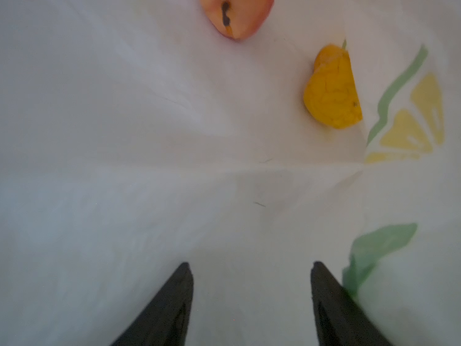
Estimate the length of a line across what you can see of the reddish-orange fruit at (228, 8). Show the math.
Actual span ≈ 5.4 cm
Edges: (201, 8), (271, 8)
Span in the image = 271 − 201 = 70 px
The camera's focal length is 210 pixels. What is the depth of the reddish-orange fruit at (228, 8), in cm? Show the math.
Distance = focal length × actual span / span in the image = 210 × 5.4 / 70 = 16.2 cm
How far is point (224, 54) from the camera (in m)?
0.167
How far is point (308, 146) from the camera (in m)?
0.195
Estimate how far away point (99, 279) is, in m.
0.098
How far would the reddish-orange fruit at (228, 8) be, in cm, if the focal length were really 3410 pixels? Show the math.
Distance = focal length × actual span / span in the image = 3410 × 5.4 / 70 = 263.1 cm
